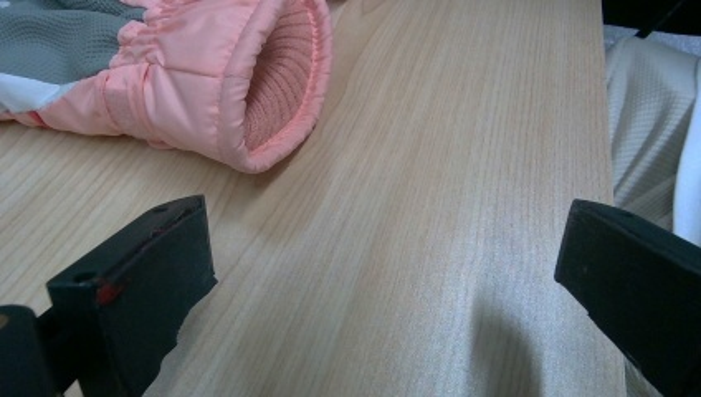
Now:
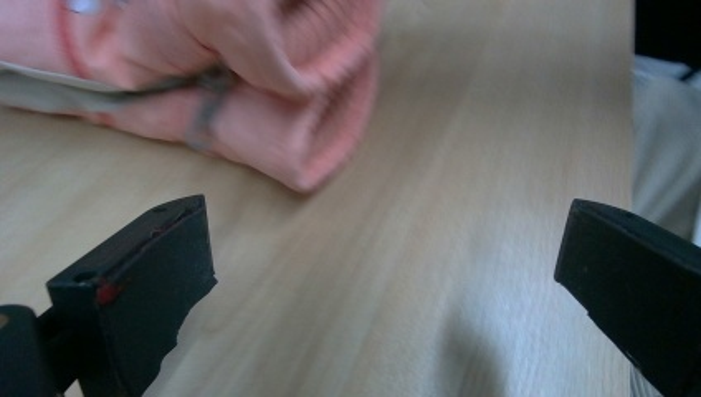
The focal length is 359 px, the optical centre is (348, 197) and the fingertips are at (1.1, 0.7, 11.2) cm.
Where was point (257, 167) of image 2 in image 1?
[203, 153]
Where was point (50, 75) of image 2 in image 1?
out of view
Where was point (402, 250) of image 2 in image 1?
[376, 231]
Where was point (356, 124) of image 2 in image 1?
[314, 103]
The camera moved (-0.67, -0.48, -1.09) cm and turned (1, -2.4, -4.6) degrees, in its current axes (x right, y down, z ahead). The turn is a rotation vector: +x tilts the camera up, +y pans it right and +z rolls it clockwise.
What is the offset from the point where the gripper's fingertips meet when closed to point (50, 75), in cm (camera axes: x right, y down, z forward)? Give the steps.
Match in image 1: out of view, so can't triangulate
Depth by eye ≈ 14.6 cm
Right of the camera ≈ -12.3 cm
Down from the camera ≈ -5.0 cm
Offset = (right, down, depth) − fingertips = (-12.3, -5.0, 14.6) − (1.1, 0.7, 11.2) = (-13.4, -5.7, 3.4) cm
Would closing now pinch that exact spot? no
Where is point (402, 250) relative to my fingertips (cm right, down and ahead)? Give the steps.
Match in image 1: (376, 231)
Lens distortion: small
With the camera's turn undone = (376, 231) rotated by (-1, 2.4, 4.6) degrees = (388, 240)
Shift in x = 388 − 402 = -14 px
Pixels from centre = 388 − 348 = 40 px
Depth = (focal length × move right − pixels from centre × move ahead) ÷ shift = (359 × (-0.67) − 40 × (-1.09)) ÷ (-14) = (-240.53 − (-43.6)) ÷ (-14) = -196.93 ÷ (-14) = 14.1 cm
Right of the camera = (x − centre x) × depth ÷ focal length = (402 − 348) × 14.1 ÷ 359 = 2.1 cm
Down from the camera = (y − centre y) × depth ÷ focal length = (250 − 197) × 14.1 ÷ 359 = 2.1 cm
Offset = (right, down, depth) − fingertips = (2.1, 2.1, 14.1) − (1.1, 0.7, 11.2) = (1.0, 1.4, 2.9) cm
Would closing now pinch that exact spot? no
